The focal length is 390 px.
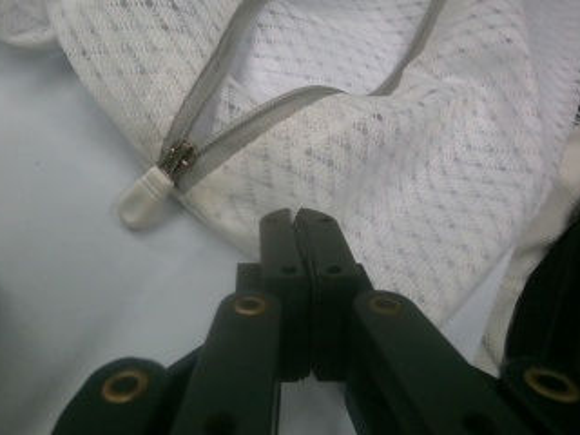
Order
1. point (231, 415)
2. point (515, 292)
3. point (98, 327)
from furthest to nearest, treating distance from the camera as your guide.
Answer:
point (515, 292) → point (98, 327) → point (231, 415)

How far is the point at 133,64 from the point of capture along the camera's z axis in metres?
0.10

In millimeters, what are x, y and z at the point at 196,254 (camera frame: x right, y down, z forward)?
(-27, 11, 112)

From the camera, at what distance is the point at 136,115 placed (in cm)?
10.1

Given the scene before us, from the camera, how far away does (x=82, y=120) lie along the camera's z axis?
0.13 meters

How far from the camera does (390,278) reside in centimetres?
10.7

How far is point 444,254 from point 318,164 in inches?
1.73

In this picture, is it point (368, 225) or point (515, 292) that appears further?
point (515, 292)

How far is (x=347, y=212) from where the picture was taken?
110 millimetres

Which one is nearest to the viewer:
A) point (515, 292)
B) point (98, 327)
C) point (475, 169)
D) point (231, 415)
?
point (231, 415)

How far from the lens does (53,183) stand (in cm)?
11.4

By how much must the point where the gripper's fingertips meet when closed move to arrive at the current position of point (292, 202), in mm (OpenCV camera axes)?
(0, -11, -9)

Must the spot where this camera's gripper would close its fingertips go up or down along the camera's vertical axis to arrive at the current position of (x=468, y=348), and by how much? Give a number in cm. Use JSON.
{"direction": "down", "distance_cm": 3.0}

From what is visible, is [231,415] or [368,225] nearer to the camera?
[231,415]

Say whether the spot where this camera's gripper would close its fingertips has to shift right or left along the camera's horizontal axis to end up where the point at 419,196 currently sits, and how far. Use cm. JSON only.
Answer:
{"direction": "right", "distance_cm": 3.7}

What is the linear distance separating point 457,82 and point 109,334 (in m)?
0.14

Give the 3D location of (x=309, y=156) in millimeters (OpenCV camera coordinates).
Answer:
(5, -16, 103)

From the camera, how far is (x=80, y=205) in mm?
114

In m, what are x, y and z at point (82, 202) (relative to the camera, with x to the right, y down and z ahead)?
(-0.063, -0.005, 0.114)

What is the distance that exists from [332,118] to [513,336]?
0.640 ft

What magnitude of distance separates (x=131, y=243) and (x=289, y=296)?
6.0 centimetres

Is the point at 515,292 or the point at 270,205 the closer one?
the point at 270,205

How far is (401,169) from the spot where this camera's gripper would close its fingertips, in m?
0.04

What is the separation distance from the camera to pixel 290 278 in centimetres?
7.3

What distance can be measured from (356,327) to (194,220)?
0.06 meters

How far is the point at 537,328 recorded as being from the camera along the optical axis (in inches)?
8.98

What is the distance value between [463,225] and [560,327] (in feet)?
0.50
